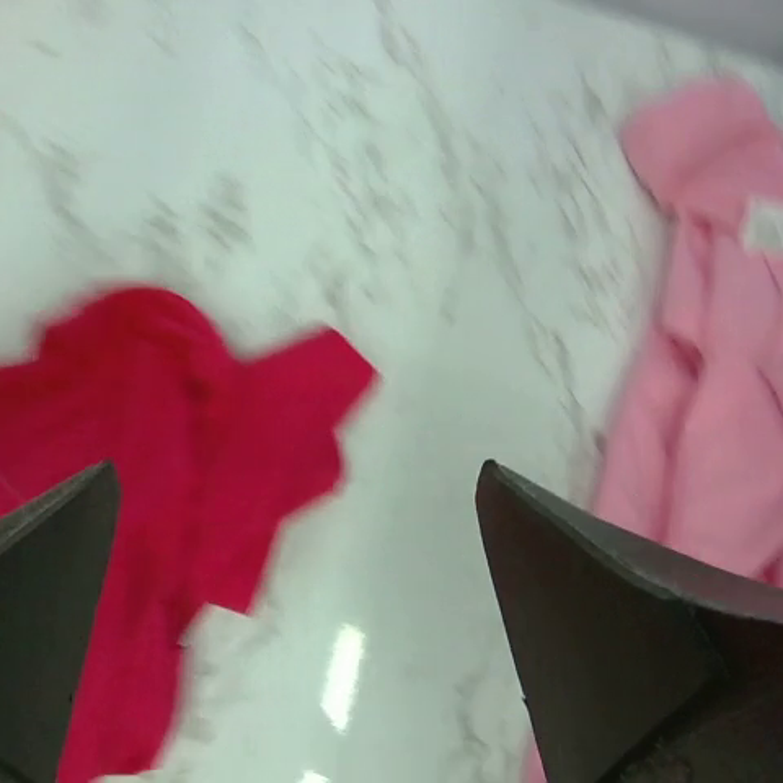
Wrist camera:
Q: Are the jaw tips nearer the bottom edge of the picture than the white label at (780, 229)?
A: yes
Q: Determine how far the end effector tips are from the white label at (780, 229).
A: 39.6 cm
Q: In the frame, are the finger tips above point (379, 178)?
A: no
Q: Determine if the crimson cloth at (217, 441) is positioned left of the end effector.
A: yes
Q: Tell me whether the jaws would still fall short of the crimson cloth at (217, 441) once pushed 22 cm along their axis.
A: no
